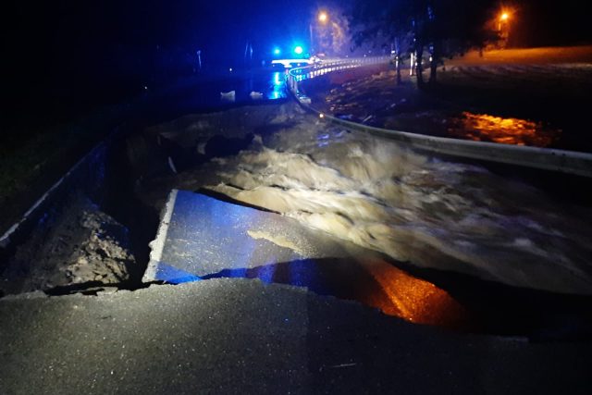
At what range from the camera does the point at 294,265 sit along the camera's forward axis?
5.86 m

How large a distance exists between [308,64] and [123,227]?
143ft

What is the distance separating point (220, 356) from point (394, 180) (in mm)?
6794

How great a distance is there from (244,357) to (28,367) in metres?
2.06

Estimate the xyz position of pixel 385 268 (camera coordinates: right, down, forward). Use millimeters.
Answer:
(1458, 1163, 5797)

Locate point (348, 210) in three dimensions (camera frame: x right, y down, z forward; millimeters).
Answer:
(1153, 286, 7828)

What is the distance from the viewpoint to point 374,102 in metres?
19.4

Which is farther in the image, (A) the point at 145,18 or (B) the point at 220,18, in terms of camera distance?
(B) the point at 220,18

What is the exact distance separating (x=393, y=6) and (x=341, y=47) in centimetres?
6435

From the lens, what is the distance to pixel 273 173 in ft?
35.0

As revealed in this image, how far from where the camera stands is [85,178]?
8.91m

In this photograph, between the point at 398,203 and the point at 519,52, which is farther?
the point at 519,52

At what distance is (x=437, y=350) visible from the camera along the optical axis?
136 inches

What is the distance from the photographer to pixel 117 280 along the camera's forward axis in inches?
214

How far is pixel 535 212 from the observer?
22.7 ft

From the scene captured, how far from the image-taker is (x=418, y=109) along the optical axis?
16.2 m

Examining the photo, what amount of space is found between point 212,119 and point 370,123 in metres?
7.67

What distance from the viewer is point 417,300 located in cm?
504

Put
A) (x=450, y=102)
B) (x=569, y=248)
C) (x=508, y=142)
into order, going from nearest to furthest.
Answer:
(x=569, y=248), (x=508, y=142), (x=450, y=102)

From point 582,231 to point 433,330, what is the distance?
4504 mm

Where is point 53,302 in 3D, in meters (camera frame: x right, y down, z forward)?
(-2.83, 1.23, 4.13)

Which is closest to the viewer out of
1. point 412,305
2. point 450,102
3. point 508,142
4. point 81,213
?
point 412,305

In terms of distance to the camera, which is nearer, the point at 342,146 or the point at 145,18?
the point at 342,146
